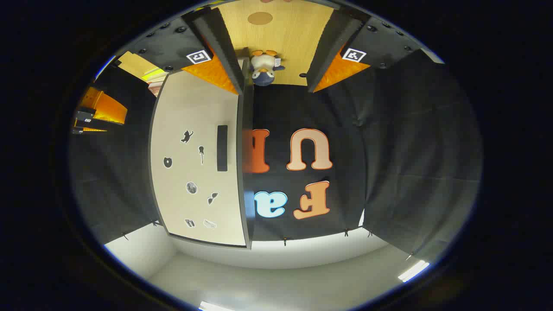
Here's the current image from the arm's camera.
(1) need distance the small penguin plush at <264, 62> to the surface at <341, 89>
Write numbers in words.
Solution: Seventy-three centimetres.
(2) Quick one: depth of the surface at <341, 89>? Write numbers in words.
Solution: Ninety-three centimetres.
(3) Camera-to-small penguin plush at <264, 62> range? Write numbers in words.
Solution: Fifty-two centimetres.
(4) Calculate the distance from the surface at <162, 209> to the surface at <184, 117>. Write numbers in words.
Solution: Forty-four centimetres.
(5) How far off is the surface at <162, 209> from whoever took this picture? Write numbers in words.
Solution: Thirty-nine centimetres.
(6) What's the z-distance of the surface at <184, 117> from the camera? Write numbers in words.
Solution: Forty centimetres.
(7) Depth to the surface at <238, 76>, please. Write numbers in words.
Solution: Twelve centimetres.
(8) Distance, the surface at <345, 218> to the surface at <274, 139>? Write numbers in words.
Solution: Ninety-seven centimetres.
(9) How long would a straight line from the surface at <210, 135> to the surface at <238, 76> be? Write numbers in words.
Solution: Thirty-three centimetres.
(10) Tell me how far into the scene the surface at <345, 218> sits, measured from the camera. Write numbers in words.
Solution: Ninety-six centimetres.
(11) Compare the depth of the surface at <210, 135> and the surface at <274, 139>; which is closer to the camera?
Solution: The surface at <210, 135>.
